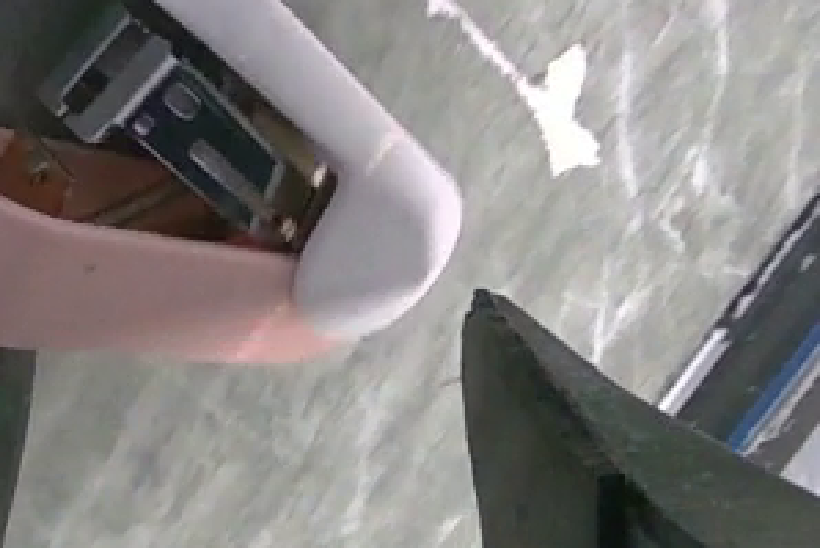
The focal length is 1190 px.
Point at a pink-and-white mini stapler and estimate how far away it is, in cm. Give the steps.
Location: (229, 221)
Opposite edges: (84, 348), (310, 32)
Apparent span = √((310 − 84)² + (348 − 32)²) = 388 px
Real span ≈ 4.2 cm
Distance = focal length × real span ÷ apparent span = 1190 × 4.2 ÷ 388 = 12.9 cm
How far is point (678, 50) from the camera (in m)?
0.225
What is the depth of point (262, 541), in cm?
22.0
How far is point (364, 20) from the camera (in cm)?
16.6
